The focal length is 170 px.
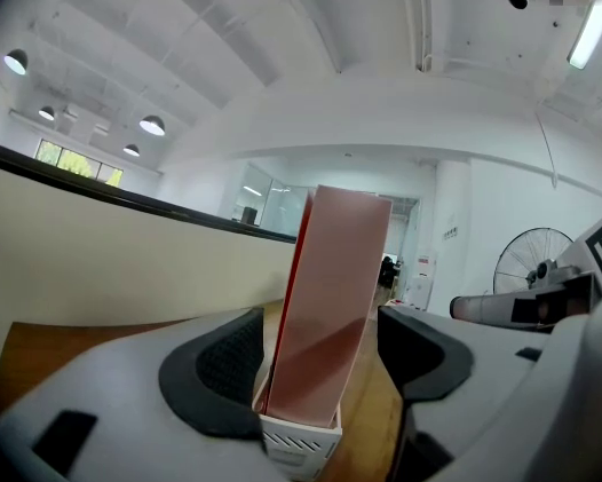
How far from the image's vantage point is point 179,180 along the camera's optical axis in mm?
3934

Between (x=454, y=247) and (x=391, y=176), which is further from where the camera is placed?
(x=391, y=176)

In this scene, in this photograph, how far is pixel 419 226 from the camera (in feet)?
9.102

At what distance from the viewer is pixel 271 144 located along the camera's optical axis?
2.207 m

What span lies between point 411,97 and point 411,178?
1.899m

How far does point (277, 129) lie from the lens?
2200 millimetres

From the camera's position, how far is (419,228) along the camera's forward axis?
2.769m

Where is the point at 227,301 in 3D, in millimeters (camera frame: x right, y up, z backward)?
(-247, -203, -555)

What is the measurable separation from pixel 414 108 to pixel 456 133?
20.96 inches

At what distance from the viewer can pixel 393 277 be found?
14.709 feet

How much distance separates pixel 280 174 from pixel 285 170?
7.91 inches

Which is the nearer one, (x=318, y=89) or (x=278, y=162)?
(x=318, y=89)

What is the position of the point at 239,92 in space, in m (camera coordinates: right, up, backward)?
(-1.359, 3.001, -2.767)

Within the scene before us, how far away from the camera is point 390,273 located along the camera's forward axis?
4.530 metres

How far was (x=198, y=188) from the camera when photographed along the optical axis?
10.925 ft

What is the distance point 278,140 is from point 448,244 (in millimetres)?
2576

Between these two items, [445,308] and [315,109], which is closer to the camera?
[445,308]
